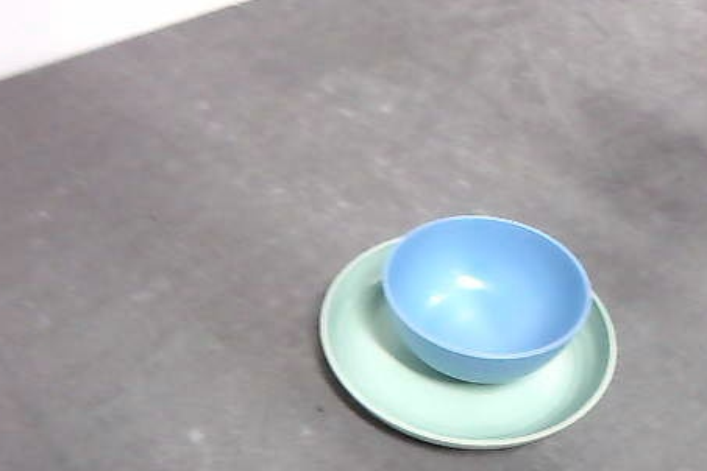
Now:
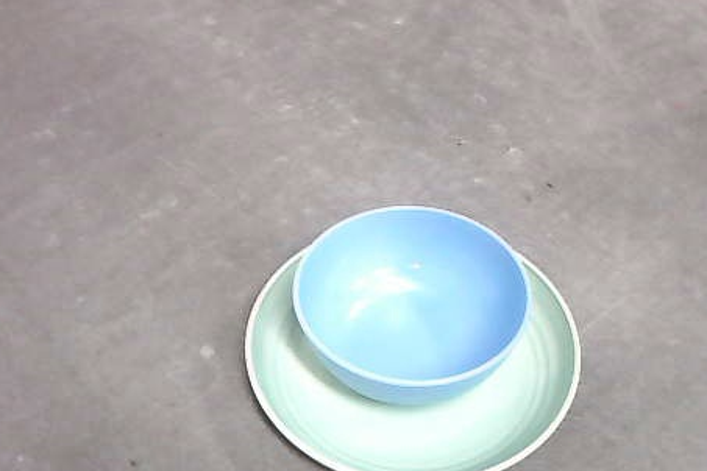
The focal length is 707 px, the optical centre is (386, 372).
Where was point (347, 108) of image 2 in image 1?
[336, 192]
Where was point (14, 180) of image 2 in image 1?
[8, 261]
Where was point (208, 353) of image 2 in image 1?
[196, 437]
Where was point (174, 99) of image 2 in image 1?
[168, 182]
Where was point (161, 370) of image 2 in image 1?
[150, 455]
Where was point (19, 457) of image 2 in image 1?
out of view
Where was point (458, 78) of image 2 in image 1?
[443, 164]
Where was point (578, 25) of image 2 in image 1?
[557, 113]
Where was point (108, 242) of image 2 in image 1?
[100, 324]
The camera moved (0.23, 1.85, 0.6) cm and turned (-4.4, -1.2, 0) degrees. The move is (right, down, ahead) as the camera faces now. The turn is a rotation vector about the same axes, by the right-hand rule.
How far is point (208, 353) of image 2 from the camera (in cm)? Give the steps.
Same point in image 1: (196, 437)
Lens distortion: small
With the camera's turn undone = (196, 437) rotated by (4.4, 1.2, 0) degrees = (213, 382)
Shift in y = 382 - 353 = 29 px
Pixels from centre = 382 - 372 = 10 px
Depth = (focal length * move down - pixels from centre * move ahead) / shift = (707 * 1.85 - 10 * 0.6) / 29 = (1307.95 - 6) / 29 = 1301.95 / 29 = 44.9 cm
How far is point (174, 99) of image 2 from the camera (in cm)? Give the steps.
Same point in image 1: (168, 182)
Lens distortion: small
With the camera's turn undone = (168, 182) rotated by (4.4, 1.2, 0) degrees = (179, 124)
Shift in y = 124 - 99 = 25 px
Pixels from centre = 124 - 372 = -248 px
Depth = (focal length * move down - pixels from centre * move ahead) / shift = (707 * 1.85 - (-248) * 0.6) / 25 = (1307.95 - (-148.8)) / 25 = 1456.75 / 25 = 58.3 cm
